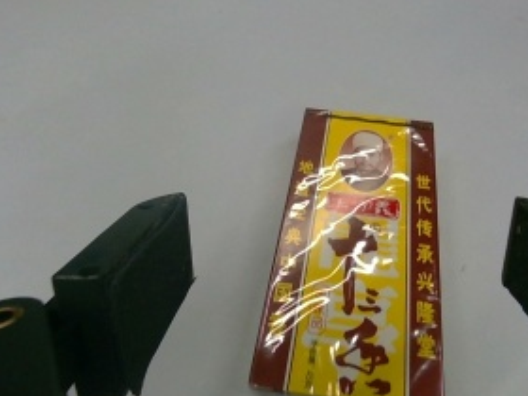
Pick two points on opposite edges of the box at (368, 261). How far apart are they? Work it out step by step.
Physical size: about 5.8 cm
Opposite edges: (275, 249), (438, 270)
Size in the image = sqrt((438 - 275)^2 + (270 - 249)^2) = 164 px
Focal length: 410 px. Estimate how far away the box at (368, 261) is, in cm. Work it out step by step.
Distance from the camera = focal length * physical size / size in the image = 410 * 5.8 / 164 = 14.5 cm
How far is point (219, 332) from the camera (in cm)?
15.3
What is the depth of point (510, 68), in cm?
24.3
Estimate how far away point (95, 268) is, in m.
0.064
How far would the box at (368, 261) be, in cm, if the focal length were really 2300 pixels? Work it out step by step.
Distance from the camera = focal length * physical size / size in the image = 2300 * 5.8 / 164 = 81.3 cm
